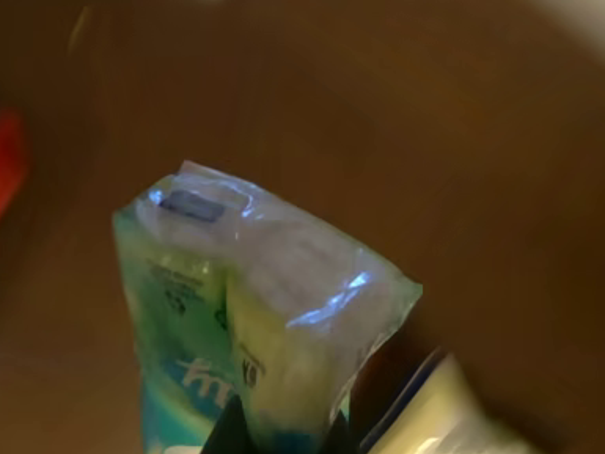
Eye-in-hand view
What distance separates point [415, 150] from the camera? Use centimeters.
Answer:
It's roughly 39.2 centimeters from the lens.
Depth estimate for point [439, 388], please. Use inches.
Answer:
Its depth is about 15.2 inches.
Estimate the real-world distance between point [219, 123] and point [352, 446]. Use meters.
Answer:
It's about 0.286 meters.
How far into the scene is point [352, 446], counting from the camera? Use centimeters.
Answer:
7.3 centimeters or so.
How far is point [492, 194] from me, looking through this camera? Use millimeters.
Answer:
419 millimeters, roughly.
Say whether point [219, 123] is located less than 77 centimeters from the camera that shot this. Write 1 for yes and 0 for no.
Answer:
1
